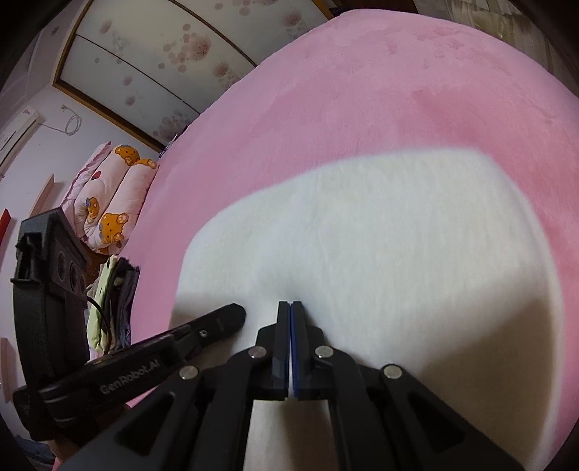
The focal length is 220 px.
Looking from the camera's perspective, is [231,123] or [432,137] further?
[231,123]

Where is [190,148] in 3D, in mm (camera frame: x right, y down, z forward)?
(-400, -398, 756)

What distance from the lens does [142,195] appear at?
111.3 cm

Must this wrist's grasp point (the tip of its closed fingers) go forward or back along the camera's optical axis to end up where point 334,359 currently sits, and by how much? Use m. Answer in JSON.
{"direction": "back", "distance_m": 0.053}

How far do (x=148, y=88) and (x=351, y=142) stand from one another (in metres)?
2.249

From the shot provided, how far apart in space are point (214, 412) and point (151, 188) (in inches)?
53.88

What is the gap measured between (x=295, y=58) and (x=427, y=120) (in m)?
0.609

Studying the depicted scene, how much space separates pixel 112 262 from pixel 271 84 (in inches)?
26.34

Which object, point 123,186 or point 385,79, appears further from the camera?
point 123,186

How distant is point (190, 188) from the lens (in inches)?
19.55

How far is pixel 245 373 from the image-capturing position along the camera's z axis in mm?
67

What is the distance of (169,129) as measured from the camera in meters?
1.824

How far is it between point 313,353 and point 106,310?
594mm

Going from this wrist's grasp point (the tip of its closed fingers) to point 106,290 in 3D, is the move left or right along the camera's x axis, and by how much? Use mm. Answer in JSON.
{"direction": "left", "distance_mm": 481}

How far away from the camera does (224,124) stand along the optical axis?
1.908ft

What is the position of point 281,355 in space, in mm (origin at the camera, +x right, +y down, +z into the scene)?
(-4, 43, 82)

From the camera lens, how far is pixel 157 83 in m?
1.304

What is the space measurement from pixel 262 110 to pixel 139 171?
114.7 centimetres

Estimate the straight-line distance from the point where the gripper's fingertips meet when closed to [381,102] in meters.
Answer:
0.249

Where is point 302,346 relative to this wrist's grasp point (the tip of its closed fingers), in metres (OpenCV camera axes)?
(0.004, 0.005, -0.042)

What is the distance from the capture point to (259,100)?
48.3 cm

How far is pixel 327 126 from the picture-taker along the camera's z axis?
25.1cm

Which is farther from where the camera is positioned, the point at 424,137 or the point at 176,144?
the point at 176,144

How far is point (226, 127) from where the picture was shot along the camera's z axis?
543mm

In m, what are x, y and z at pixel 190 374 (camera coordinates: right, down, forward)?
(-0.035, 0.044, 0.064)

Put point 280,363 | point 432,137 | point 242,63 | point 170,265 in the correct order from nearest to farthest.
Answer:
point 280,363 → point 432,137 → point 170,265 → point 242,63

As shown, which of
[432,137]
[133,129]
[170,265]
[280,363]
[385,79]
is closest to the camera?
[280,363]
